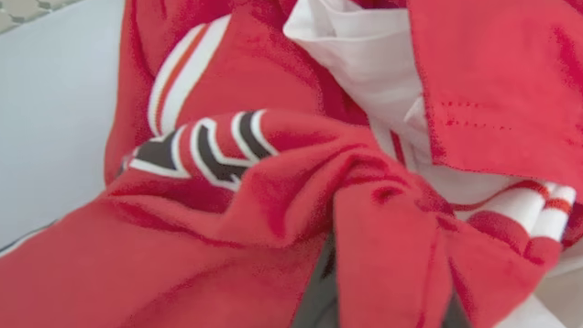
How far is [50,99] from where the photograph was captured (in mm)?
203

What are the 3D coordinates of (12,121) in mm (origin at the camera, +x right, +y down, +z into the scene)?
(-114, -18, 203)

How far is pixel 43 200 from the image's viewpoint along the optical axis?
0.21 m

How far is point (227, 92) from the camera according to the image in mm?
156

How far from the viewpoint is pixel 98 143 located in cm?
20.6

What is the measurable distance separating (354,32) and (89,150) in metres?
0.13

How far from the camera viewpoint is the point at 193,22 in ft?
0.58

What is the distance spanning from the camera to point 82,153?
206 millimetres

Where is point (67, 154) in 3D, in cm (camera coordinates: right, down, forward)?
(-9.3, -0.4, 20.5)

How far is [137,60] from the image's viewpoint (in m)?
0.19

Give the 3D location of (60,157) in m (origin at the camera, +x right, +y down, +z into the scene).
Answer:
(-0.096, -0.003, 0.205)

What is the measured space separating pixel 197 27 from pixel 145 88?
35mm

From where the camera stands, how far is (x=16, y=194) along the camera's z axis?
20.7 cm

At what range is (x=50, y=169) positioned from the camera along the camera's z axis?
206 mm
